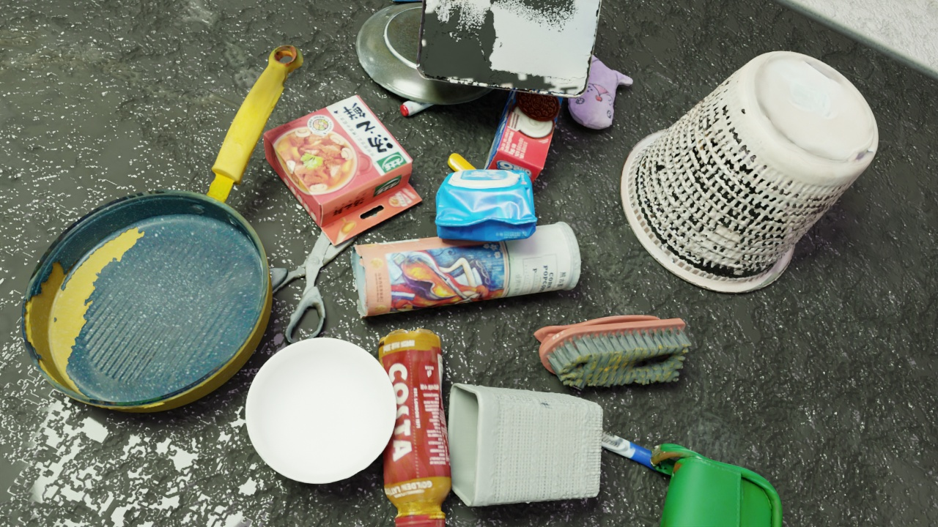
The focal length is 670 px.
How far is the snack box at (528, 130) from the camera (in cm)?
77.5
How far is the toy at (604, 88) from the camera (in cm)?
81.9
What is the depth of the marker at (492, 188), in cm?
73.5
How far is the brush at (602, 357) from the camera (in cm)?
66.3
